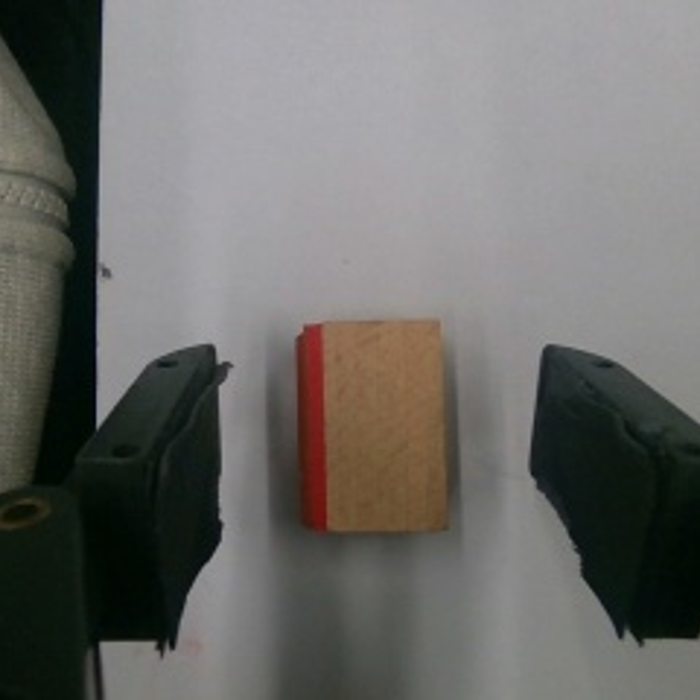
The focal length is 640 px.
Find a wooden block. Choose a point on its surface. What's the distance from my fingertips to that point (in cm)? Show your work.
Where the fingertips would meet: pixel (375, 386), depth ≈ 11.2 cm
Wooden block: pixel (374, 427), depth ≈ 10.3 cm
Forward = object depth - fingertip depth = 10.3 - 11.2 = -0.9 cm
Right of the fingertips ≈ -0.1 cm
Down from the fingertips ≈ 0.6 cm
Distance = sqrt(forward^2 + right^2 + down^2) = sqrt((-0.9)^2 + (-0.1)^2 + 0.6^2) = 1.1 cm
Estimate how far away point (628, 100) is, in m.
0.12
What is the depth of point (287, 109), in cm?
12.8
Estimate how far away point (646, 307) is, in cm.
12.1
